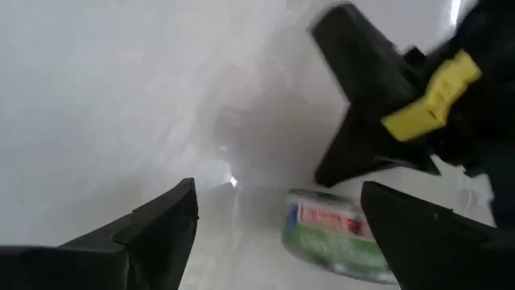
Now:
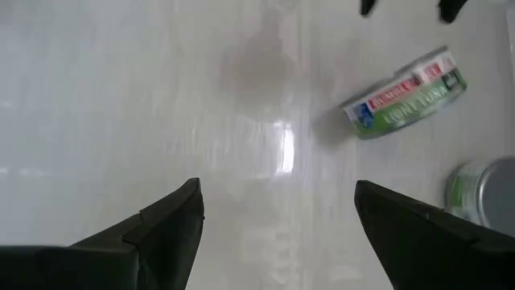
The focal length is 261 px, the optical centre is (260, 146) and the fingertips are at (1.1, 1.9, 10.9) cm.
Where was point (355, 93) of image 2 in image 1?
[308, 188]
